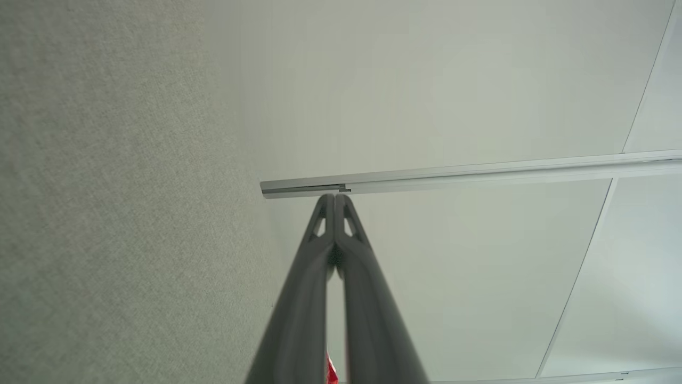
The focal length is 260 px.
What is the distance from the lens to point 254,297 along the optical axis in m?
0.352

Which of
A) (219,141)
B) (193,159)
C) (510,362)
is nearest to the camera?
(193,159)

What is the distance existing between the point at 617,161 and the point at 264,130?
3.140ft

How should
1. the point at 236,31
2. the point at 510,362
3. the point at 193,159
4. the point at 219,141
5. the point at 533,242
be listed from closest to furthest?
the point at 193,159 < the point at 219,141 < the point at 236,31 < the point at 533,242 < the point at 510,362

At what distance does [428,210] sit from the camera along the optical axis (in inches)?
30.66

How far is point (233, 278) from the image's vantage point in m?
0.302

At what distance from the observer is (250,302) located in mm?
341

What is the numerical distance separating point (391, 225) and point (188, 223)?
649 mm

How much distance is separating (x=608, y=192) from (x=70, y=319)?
1.074 m

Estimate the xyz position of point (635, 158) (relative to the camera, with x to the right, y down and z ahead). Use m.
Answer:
(0.799, -0.072, 0.673)

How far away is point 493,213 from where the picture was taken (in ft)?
2.532

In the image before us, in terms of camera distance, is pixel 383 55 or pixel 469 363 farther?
pixel 469 363

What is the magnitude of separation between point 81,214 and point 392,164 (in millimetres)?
646

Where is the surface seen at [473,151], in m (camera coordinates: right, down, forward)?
(0.350, -0.087, 0.691)

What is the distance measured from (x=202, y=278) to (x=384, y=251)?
0.675 metres

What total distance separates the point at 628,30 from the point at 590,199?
1.438 feet

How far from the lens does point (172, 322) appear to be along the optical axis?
0.677 ft

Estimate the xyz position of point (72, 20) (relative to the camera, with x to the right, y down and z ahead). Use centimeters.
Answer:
(-16.0, -9.8, 14.5)

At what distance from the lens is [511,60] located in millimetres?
591

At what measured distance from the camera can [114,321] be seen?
15.9 centimetres

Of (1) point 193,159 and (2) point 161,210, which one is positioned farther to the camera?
(1) point 193,159

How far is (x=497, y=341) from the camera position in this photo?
1.016m

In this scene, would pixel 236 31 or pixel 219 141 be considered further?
pixel 236 31
